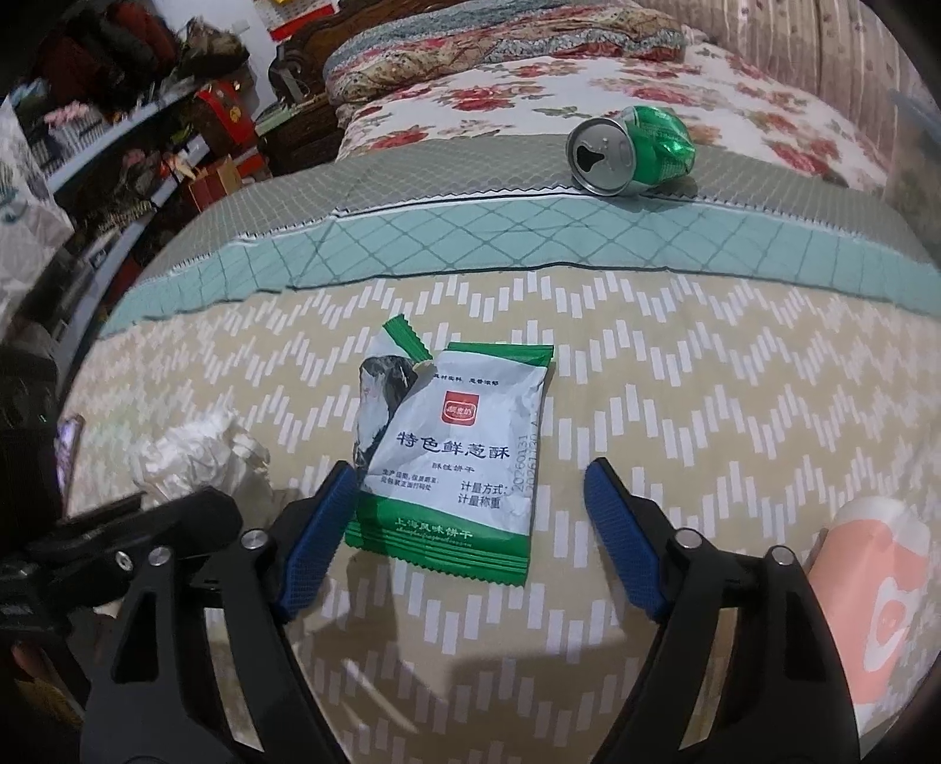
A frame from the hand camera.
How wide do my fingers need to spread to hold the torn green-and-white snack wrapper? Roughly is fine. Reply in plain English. Looks like 6 cm.
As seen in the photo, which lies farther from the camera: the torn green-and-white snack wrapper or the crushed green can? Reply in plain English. The crushed green can, I'd say.
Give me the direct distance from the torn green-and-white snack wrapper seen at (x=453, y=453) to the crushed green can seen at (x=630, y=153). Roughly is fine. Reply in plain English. ~21 cm
